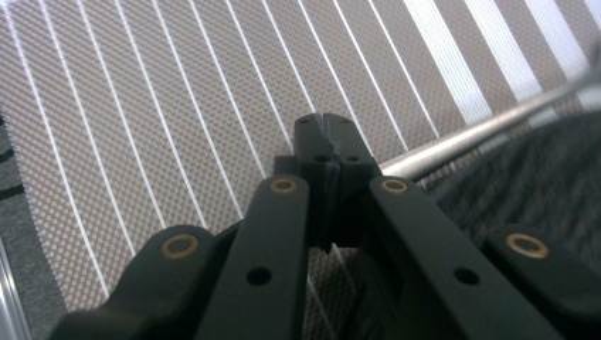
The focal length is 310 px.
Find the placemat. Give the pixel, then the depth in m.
[143, 128], 0.110 metres
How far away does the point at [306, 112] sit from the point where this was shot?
0.112 metres
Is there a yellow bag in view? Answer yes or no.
No
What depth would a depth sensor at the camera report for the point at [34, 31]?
0.112 metres
